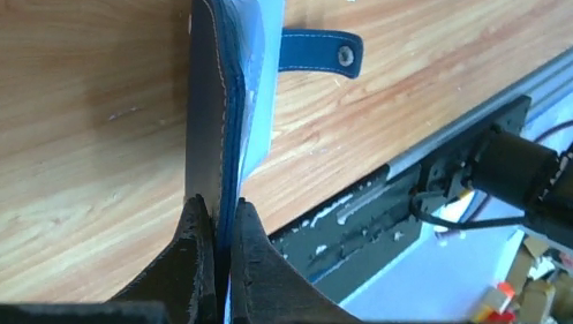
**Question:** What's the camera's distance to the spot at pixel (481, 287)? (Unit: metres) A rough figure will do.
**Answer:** 0.84 m

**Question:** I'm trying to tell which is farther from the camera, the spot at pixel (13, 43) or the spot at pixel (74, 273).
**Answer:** the spot at pixel (74, 273)

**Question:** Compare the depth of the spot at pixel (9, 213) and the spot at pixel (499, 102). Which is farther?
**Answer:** the spot at pixel (499, 102)

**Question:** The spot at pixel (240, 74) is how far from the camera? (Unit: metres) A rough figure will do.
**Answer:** 0.10 m

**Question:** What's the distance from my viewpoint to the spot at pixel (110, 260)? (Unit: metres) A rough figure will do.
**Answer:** 0.23 m

